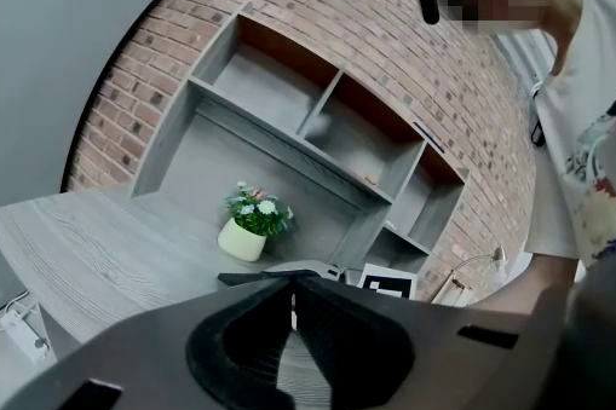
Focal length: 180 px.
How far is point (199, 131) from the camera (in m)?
0.496
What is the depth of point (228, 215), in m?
0.543
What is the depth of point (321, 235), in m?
0.594
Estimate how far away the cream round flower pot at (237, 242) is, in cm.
47.2
